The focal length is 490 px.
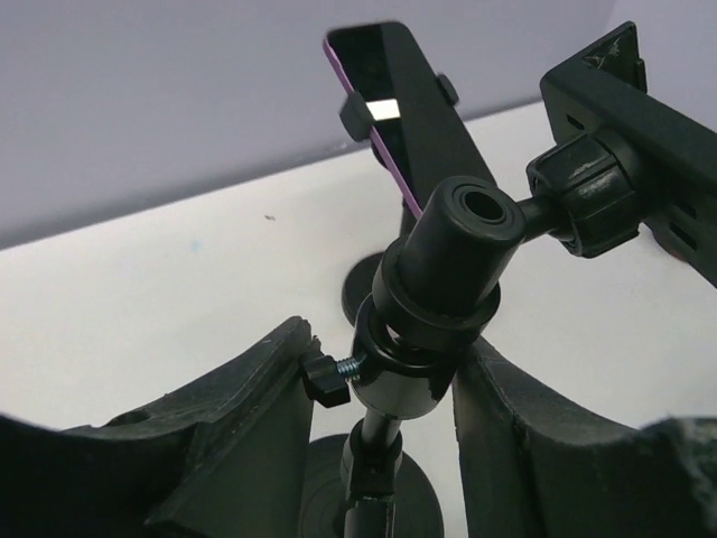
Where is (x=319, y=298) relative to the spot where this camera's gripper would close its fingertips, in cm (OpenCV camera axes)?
(-4.4, 1.1, 33.0)

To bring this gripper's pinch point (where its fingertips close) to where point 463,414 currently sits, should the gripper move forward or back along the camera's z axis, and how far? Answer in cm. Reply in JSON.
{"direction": "back", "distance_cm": 3.7}

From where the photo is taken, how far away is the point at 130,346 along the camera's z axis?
43.5 centimetres

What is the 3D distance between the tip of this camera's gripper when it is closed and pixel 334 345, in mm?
300

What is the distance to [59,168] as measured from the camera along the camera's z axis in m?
0.496

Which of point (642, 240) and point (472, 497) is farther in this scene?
point (642, 240)

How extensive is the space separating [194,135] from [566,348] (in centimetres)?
44.4

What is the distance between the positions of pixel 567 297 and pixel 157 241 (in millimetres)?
431

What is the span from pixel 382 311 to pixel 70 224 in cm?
53.8

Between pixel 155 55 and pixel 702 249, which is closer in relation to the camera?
pixel 702 249

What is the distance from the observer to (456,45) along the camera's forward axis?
627 millimetres

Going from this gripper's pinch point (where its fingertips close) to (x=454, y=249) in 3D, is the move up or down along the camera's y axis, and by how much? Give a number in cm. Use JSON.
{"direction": "up", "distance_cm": 2.2}

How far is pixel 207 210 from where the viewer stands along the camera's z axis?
0.555 meters

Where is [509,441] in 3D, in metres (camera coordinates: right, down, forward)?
(0.021, 0.024, 0.066)

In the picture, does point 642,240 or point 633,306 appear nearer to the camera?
point 633,306

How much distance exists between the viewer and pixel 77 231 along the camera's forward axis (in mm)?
524

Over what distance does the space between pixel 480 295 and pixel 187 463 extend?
58mm

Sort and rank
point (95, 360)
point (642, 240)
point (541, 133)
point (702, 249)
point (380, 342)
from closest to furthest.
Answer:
point (702, 249)
point (380, 342)
point (95, 360)
point (642, 240)
point (541, 133)

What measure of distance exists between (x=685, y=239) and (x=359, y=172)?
0.545 m

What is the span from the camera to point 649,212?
0.309ft

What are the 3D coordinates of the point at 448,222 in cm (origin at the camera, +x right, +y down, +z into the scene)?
(1.6, -0.8, 8.3)

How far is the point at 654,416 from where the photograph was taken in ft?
1.327

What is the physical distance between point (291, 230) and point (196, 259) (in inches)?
4.04

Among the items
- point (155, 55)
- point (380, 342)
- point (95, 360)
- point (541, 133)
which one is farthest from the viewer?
point (541, 133)

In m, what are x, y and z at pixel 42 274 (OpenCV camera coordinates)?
(-0.300, 0.005, 0.484)

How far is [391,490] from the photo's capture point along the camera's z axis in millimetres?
152

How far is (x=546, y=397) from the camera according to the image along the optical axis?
84mm
